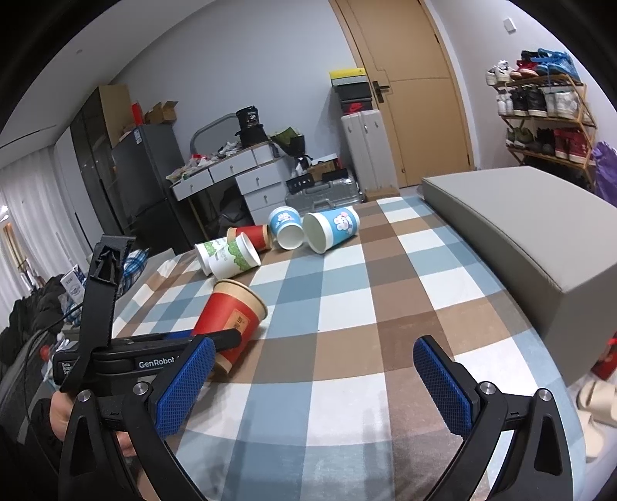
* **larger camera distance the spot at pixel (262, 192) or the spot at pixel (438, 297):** spot at pixel (262, 192)
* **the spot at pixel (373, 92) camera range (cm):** 157.2
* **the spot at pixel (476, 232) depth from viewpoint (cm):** 27.1
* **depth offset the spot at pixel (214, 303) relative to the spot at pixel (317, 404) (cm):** 5.2
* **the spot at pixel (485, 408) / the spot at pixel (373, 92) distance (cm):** 220.4
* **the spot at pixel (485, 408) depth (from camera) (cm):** 5.2
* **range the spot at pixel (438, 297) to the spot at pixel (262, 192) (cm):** 166.8
